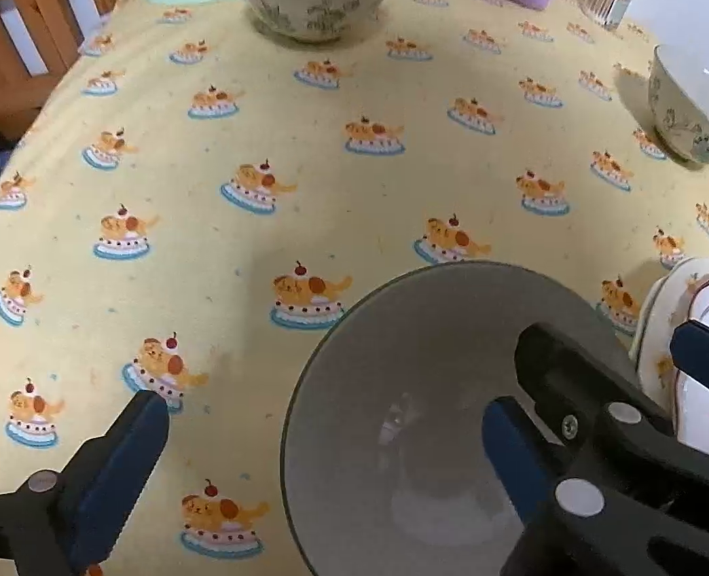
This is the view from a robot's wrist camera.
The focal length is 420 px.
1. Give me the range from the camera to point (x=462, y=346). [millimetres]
Approximately 140 millimetres.
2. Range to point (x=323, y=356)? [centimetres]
Approximately 11.5 centimetres.
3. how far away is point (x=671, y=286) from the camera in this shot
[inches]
Approximately 7.1 inches.
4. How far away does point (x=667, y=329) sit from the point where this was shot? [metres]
Approximately 0.166 metres.
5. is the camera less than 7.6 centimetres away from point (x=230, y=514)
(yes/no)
No.
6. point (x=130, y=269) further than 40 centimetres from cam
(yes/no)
No.
